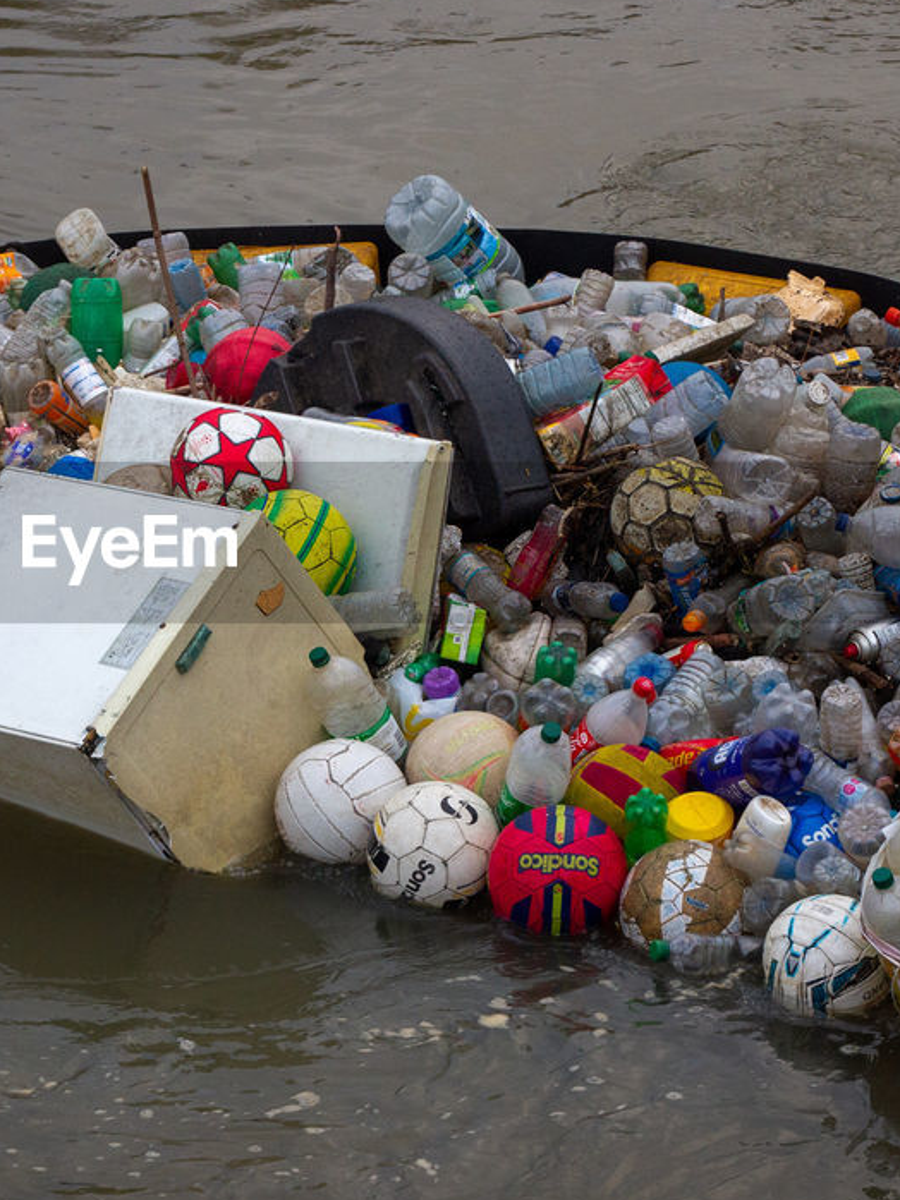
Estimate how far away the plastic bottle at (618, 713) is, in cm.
441.4
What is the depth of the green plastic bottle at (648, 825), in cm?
402.3
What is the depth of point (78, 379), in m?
6.051
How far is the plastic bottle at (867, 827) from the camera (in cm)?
394.3
